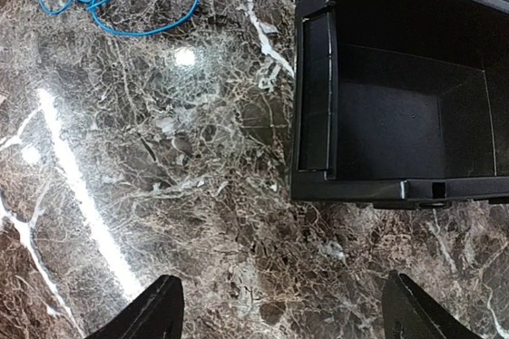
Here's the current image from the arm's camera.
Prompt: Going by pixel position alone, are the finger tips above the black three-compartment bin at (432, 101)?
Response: No.

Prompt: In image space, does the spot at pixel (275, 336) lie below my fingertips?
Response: Yes.

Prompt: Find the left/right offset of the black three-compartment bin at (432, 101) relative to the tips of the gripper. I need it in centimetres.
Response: Approximately 11.0 centimetres to the right.

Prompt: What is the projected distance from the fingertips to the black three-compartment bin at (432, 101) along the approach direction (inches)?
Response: About 5.5 inches, forward only.

